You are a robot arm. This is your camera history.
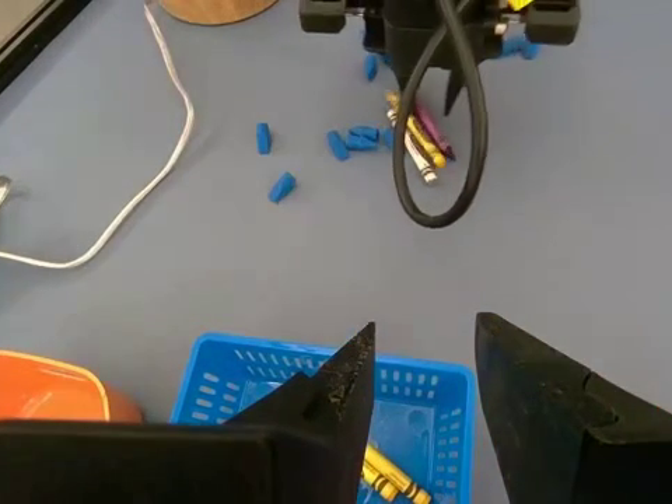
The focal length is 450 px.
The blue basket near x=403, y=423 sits 0.270 m from the camera.
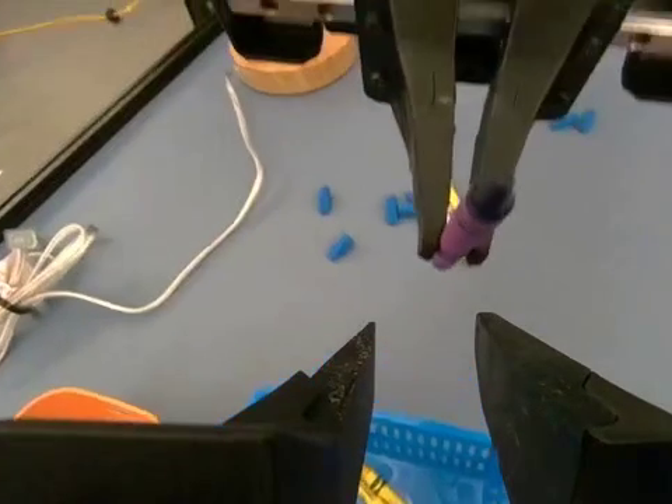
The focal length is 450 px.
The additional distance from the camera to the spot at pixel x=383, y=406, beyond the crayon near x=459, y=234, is 0.189 m.
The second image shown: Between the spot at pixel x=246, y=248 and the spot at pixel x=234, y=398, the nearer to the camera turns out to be the spot at pixel x=234, y=398.
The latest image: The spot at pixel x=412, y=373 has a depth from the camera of 0.308 m.
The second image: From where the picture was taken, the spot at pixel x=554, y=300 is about 0.318 m away.
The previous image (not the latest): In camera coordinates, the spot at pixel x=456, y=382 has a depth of 0.234 m.
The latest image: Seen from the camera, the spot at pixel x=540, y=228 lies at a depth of 0.353 m.
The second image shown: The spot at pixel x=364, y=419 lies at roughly 0.080 m from the camera.
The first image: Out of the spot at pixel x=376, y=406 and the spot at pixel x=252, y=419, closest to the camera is the spot at pixel x=252, y=419.
